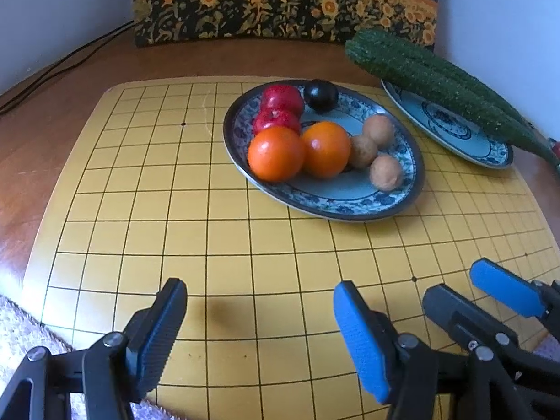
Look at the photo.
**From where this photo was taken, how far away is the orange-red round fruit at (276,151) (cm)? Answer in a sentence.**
The z-distance from the camera to the orange-red round fruit at (276,151) is 14.2 cm.

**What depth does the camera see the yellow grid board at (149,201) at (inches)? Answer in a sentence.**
Relative to the camera, the yellow grid board at (149,201) sits at a depth of 6.4 in.

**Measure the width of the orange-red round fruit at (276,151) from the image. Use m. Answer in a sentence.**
Edge to edge, the orange-red round fruit at (276,151) spans 0.031 m.

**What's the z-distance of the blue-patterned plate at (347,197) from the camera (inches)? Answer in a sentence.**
Looking through the camera, the blue-patterned plate at (347,197) is about 6.6 in away.

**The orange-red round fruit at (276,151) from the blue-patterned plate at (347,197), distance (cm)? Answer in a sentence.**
The direct distance between the orange-red round fruit at (276,151) and the blue-patterned plate at (347,197) works out to 5.8 cm.

